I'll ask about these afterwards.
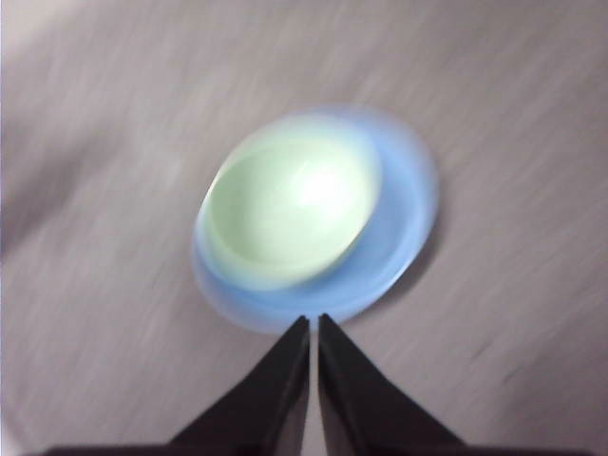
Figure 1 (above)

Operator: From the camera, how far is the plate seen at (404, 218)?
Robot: 35.6 centimeters.
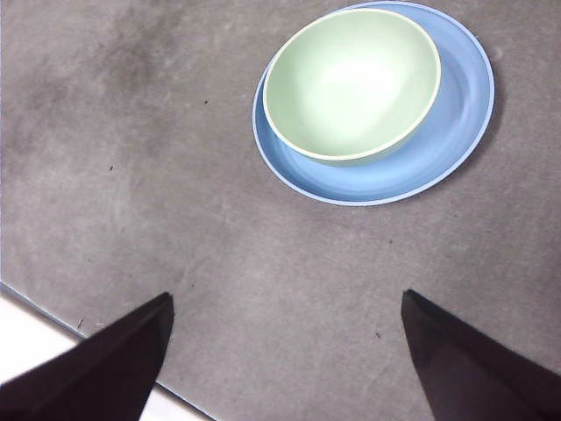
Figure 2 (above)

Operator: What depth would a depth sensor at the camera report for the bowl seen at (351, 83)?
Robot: 37.0 centimeters.
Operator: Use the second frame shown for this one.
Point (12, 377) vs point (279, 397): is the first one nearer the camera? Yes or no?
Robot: No.
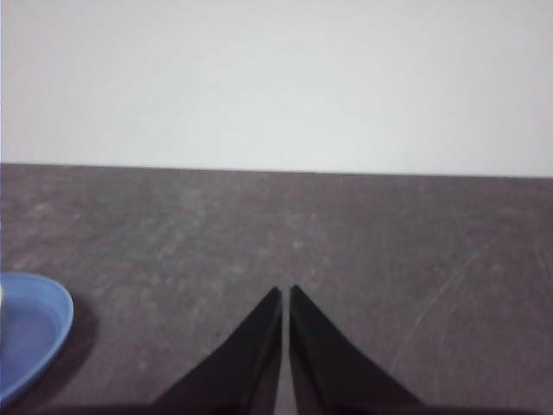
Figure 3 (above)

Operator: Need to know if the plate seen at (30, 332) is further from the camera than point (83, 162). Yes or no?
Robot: No.
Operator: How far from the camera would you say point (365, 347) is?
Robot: 33.3 centimeters.
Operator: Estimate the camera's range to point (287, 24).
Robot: 64.6 centimeters.
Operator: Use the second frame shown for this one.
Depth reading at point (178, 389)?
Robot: 31.9 centimeters.
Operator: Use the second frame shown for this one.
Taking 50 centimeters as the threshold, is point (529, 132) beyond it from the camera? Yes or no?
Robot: No.
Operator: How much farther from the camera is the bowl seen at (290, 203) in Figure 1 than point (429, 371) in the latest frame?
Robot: 7.9 centimeters.
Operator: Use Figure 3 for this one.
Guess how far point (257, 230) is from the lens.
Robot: 53.0 centimeters.
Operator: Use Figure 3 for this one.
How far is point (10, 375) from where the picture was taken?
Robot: 29.9 centimeters.
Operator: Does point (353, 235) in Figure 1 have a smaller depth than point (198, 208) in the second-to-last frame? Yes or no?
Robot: Yes.
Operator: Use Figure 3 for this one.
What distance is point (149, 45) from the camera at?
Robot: 67.3 centimeters.
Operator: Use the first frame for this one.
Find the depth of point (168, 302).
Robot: 36.7 centimeters.
